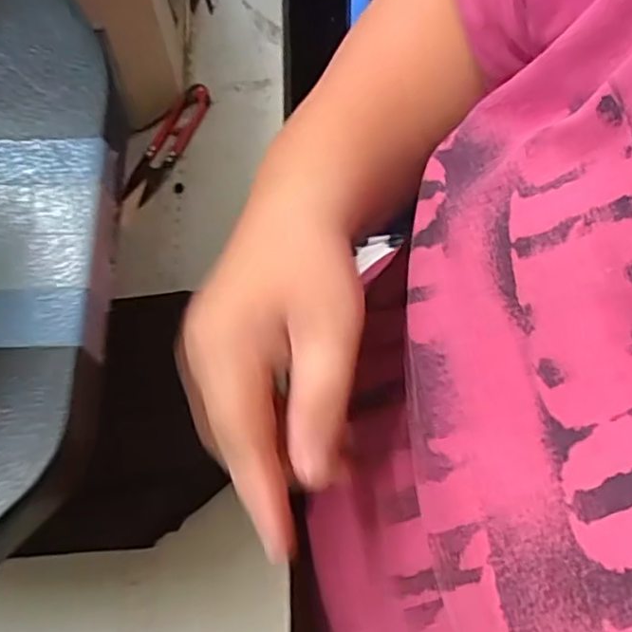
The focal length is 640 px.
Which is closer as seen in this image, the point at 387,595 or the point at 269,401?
the point at 269,401

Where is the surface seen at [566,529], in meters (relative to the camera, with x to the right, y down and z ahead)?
(0.080, 0.068, 0.202)

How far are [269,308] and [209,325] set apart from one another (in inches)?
0.87

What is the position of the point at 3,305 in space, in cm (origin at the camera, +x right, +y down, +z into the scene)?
(-9.5, -0.4, 20.1)

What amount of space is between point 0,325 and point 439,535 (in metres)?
0.166

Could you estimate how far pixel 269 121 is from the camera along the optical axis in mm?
464

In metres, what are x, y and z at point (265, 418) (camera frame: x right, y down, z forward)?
(-0.018, 0.037, 0.233)

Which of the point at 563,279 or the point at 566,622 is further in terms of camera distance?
the point at 563,279

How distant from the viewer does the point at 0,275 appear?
205mm

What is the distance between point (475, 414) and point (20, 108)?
0.201 m

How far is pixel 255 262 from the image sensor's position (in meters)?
0.242

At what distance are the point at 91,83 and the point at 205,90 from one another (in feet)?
0.818

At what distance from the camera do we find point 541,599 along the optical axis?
0.201 meters

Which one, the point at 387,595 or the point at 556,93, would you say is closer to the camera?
the point at 556,93

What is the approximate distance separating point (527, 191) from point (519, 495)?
11.1 centimetres

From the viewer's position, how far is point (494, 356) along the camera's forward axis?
235 mm

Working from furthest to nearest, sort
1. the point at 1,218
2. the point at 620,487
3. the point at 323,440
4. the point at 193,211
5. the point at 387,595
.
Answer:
1. the point at 193,211
2. the point at 387,595
3. the point at 323,440
4. the point at 1,218
5. the point at 620,487

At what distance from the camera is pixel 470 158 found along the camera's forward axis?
0.877 feet

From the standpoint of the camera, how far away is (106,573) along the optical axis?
34.8 cm

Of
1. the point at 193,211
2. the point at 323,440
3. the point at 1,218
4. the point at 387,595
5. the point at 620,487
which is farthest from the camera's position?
the point at 193,211

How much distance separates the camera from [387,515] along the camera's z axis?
0.288m

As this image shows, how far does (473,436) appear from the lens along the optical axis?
23.1cm

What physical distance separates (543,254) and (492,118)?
7.3 centimetres
